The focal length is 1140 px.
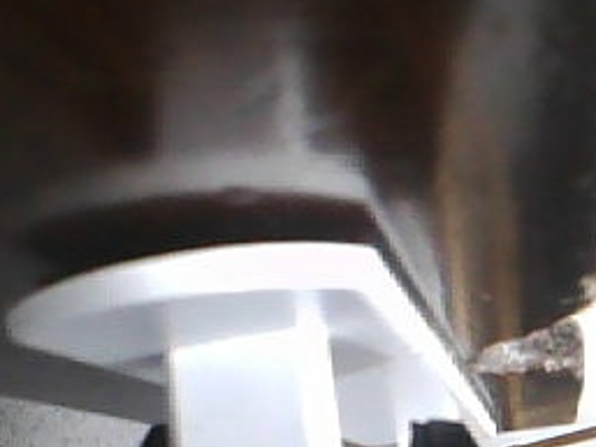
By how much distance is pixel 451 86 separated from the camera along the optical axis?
0.060m

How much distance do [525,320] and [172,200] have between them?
5.7cm

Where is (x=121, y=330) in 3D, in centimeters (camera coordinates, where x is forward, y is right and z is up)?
(9.1, -1.4, -0.8)

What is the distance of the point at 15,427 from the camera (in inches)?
15.87

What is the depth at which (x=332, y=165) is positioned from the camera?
0.071 meters

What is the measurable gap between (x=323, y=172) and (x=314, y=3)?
0.024 m

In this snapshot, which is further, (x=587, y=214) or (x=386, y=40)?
(x=587, y=214)

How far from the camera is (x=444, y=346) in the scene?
0.398 ft

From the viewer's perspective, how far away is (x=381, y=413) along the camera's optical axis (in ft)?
0.476

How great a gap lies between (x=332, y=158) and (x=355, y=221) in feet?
0.050

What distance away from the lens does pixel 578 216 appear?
3.44 inches

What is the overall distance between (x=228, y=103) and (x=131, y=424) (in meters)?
0.474

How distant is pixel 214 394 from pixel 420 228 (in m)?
0.024

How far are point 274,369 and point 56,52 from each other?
4.9cm

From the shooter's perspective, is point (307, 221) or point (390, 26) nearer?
point (390, 26)

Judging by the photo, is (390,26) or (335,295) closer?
(390,26)

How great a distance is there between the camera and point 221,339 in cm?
9.7

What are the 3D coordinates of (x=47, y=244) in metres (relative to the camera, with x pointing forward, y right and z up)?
(0.084, -0.018, -0.002)

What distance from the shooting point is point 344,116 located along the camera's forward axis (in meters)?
0.062

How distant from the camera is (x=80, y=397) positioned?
0.173 metres

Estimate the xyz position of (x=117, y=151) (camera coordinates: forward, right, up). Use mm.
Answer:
(67, -11, 4)
